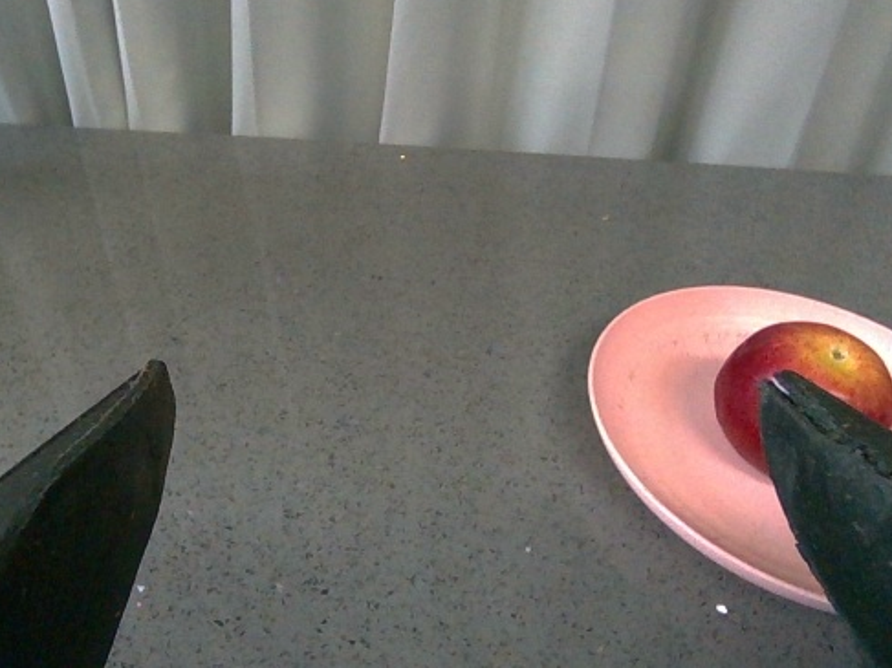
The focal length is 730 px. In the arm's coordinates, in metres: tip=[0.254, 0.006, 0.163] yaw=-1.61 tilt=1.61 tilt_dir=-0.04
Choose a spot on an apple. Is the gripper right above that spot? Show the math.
Apple: at (819, 352)
Where the gripper would land: below the picture
Error right in the picture ≈ 0.207 m
Error up in the picture ≈ 0.211 m
Picture right, in the arm's axes = (cos(yaw), sin(yaw)) = (cos(-1.61), sin(-1.61)) = (-0.039, -0.999)
Picture up, in the arm's axes = (-sin(yaw), cos(yaw)) = (0.999, -0.039)
Move = error right × picture right + error up × picture up = 0.207 × (-0.039, -0.999) + 0.211 × (0.999, -0.039) = (0.203, -0.215) m
Target = tip + move = (0.254, 0.006) + (0.203, -0.215) = (0.457, -0.209) m
Length of the move = √(0.203² + (-0.215)²) = 0.296 m
Lined up (within 0.02 m)? 0.296 ≥ 0.02, so no
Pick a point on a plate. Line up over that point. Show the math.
Plate: at (656, 361)
Where the gripper would land: below the picture
Error right in the picture ≈ 0.161 m
Error up in the picture ≈ 0.286 m
Picture right, in the arm's axes = (cos(yaw), sin(yaw)) = (cos(-1.61), sin(-1.61)) = (-0.039, -0.999)
Picture up, in the arm's axes = (-sin(yaw), cos(yaw)) = (0.999, -0.039)
Move = error right × picture right + error up × picture up = 0.161 × (-0.039, -0.999) + 0.286 × (0.999, -0.039) = (0.279, -0.172) m
Target = tip + move = (0.254, 0.006) + (0.279, -0.172) = (0.533, -0.166) m
Length of the move = √(0.279² + (-0.172)²) = 0.328 m
Lined up already (within 0.02 m)? 0.328 ≥ 0.02, so no
